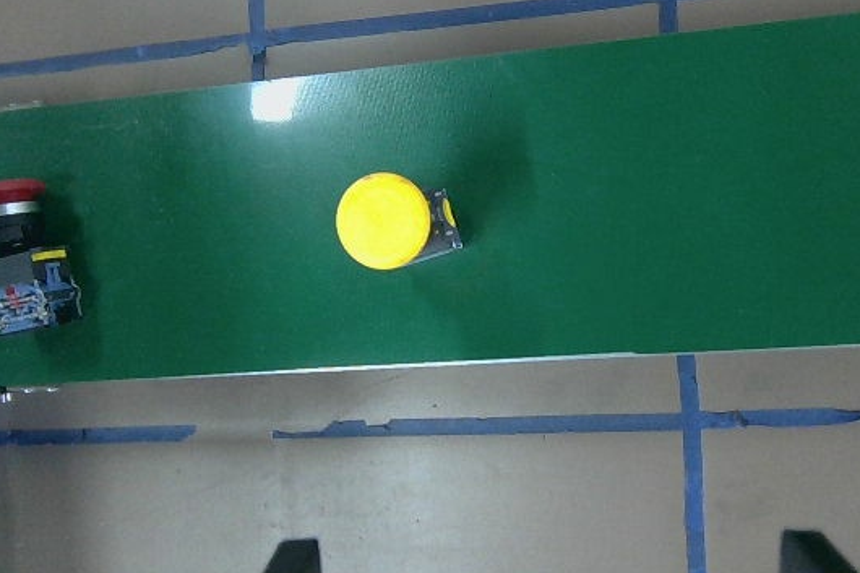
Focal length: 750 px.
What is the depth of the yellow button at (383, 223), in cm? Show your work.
Real span ≈ 3.9 cm
Edge pixels: (383, 172), (383, 268)
Apparent span = 268 - 172 = 96 px
Distance from the camera = focal length * real span / apparent span = 750 * 3.9 / 96 = 30.5 cm
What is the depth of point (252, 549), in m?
0.471
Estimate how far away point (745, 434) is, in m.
0.421
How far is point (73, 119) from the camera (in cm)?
40.0
